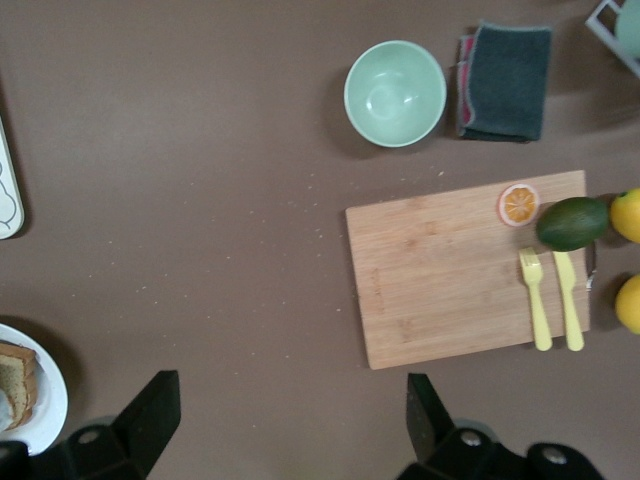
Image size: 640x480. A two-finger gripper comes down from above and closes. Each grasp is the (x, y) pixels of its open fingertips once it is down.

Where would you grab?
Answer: [[555, 257], [577, 189]]

